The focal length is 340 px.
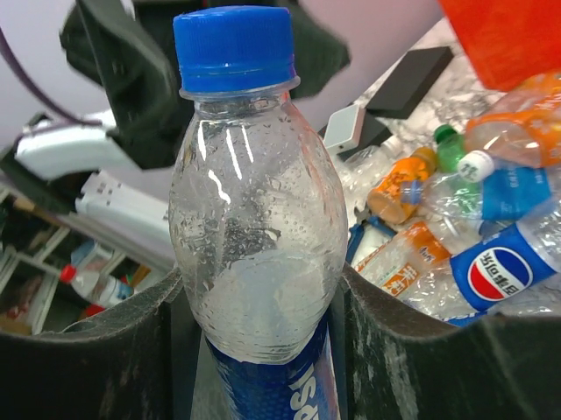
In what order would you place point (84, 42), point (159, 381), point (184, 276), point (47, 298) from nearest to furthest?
point (159, 381), point (184, 276), point (84, 42), point (47, 298)

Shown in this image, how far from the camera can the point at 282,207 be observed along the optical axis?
8.4 cm

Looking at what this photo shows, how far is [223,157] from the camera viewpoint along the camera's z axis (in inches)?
3.25

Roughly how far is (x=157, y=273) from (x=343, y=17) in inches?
30.14

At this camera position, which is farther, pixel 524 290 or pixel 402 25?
pixel 402 25

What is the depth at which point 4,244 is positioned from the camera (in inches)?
85.23

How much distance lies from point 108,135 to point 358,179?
41.0 cm

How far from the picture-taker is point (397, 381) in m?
0.055

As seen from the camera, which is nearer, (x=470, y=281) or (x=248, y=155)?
(x=248, y=155)

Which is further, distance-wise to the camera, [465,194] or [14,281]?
[14,281]

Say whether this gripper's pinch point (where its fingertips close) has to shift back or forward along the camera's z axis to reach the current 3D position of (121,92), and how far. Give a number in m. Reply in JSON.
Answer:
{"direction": "forward", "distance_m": 0.046}

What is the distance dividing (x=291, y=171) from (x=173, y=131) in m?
0.267

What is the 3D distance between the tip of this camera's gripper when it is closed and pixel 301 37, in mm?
142

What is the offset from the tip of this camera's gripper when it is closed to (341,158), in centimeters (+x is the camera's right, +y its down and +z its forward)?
(11.9, -12.4, 51.9)

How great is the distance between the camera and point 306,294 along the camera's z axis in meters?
0.094

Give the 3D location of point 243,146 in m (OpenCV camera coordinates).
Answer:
(-0.010, -0.016, 0.082)

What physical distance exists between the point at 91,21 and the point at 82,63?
12.2 cm

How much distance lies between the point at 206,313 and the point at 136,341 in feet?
0.111

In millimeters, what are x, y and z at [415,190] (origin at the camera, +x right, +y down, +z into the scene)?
(158, -27, 411)

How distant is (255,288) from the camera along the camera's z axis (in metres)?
0.089

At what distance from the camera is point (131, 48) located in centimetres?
17.2

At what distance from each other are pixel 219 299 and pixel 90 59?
0.280 meters

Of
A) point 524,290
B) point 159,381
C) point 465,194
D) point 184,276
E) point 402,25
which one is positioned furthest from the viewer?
point 402,25

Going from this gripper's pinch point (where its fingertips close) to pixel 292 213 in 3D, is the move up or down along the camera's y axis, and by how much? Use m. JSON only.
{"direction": "up", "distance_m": 0.019}

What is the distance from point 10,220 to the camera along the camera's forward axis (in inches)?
85.89

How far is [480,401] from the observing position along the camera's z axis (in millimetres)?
33

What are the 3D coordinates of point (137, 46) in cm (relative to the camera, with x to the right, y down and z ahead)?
(-7.0, -8.0, 16.3)
